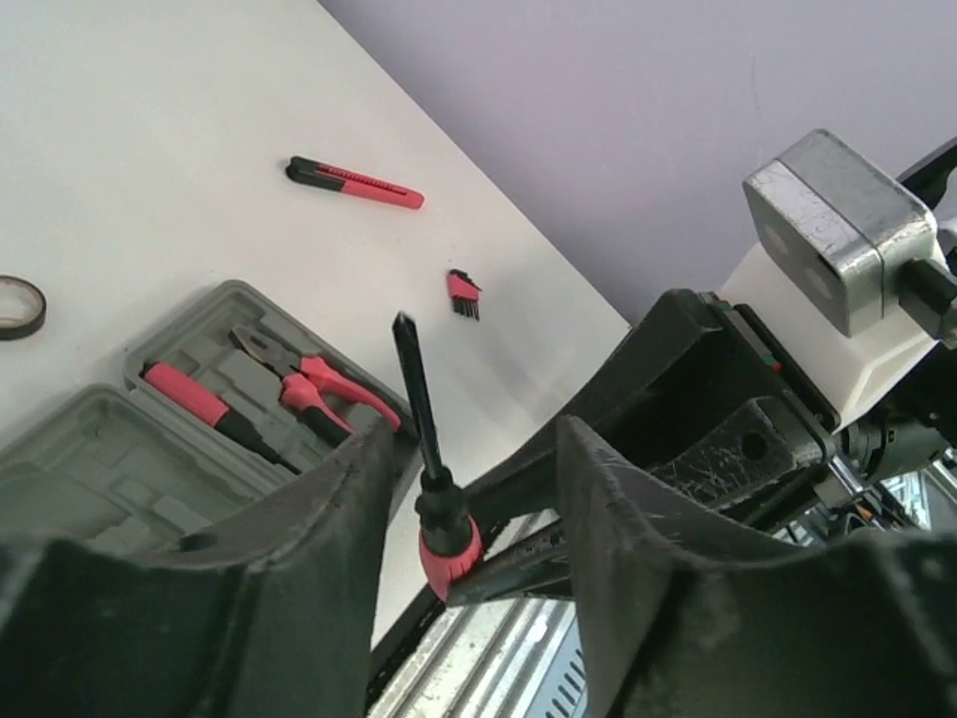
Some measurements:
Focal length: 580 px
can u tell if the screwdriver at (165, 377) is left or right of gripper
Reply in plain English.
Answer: Aligning the TCP with the screwdriver at (165, 377) requires a shift to the left.
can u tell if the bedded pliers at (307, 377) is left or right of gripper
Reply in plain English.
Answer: Aligning the TCP with the bedded pliers at (307, 377) requires a shift to the left.
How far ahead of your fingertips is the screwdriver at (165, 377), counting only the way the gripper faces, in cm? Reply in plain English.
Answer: Along the gripper's pointing direction, the screwdriver at (165, 377) lies ahead of the fingertips by 14.6 cm.
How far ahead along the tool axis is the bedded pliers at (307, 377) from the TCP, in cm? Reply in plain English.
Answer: The fingertips would come level with the bedded pliers at (307, 377) after a forward move of 18.7 cm.
